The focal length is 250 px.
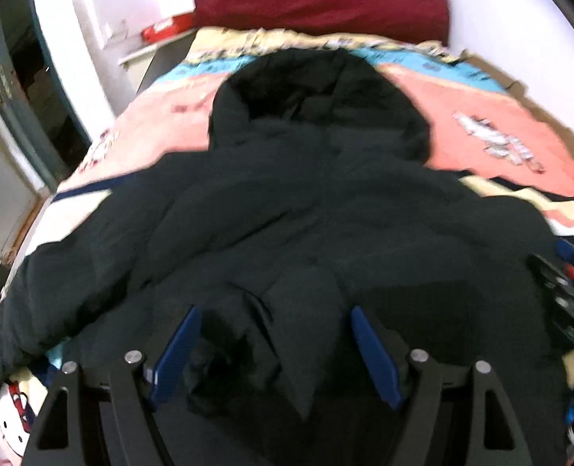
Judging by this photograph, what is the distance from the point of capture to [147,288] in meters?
0.179

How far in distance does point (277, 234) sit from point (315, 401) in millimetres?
135

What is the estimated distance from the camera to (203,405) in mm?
112

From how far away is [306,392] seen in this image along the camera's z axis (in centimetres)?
10.8

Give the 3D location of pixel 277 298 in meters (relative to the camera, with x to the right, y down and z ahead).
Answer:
(-0.005, 0.038, 0.137)

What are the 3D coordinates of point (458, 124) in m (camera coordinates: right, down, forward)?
(0.397, -0.253, 0.416)

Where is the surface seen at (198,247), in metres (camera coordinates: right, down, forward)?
(-0.074, 0.012, 0.194)

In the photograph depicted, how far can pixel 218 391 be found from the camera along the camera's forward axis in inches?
4.62

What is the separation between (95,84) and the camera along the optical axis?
69.2cm

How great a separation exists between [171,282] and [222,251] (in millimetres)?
51

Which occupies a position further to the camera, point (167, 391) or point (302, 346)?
point (302, 346)

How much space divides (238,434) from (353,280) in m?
0.115

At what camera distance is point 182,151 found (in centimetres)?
23.2

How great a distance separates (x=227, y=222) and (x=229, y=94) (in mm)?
159

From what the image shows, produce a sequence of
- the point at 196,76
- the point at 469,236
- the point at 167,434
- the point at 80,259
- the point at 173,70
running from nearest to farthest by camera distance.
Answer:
the point at 167,434 < the point at 469,236 < the point at 80,259 < the point at 196,76 < the point at 173,70

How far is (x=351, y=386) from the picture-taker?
11.0cm

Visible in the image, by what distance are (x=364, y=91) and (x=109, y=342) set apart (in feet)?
1.457

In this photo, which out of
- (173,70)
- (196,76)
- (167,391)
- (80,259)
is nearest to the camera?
(167,391)

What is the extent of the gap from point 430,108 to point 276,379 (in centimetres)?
61.8

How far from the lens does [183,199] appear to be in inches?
7.95

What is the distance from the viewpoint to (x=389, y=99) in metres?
0.318

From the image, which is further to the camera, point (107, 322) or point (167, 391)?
point (107, 322)

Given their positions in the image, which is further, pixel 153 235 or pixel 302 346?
pixel 153 235
